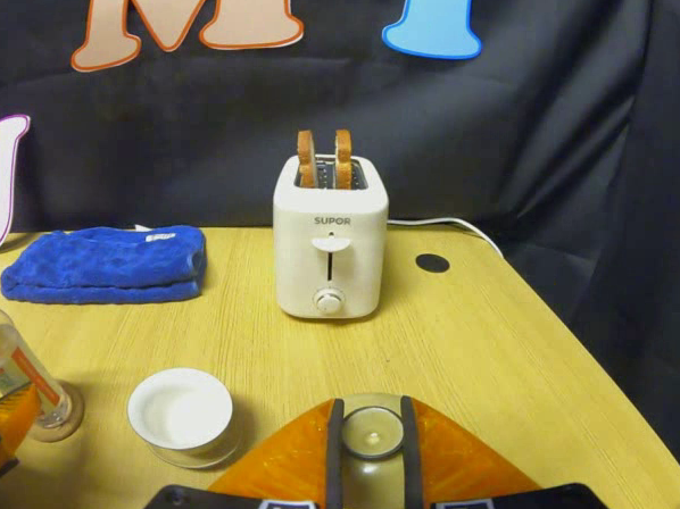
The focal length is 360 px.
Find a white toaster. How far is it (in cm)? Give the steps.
Pixel: (329, 220)
Edge pixels: (273, 237), (384, 237)
Span in pixels = 384 - 273 = 111 px
Real span ≈ 11.9 cm
Distance = focal length * real span / span in pixels = 360 * 11.9 / 111 = 38.6 cm
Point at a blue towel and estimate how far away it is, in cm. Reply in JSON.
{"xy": [85, 266], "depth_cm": 41.7}
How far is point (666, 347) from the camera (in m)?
0.522
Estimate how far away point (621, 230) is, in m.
0.616
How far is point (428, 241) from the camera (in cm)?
65.0
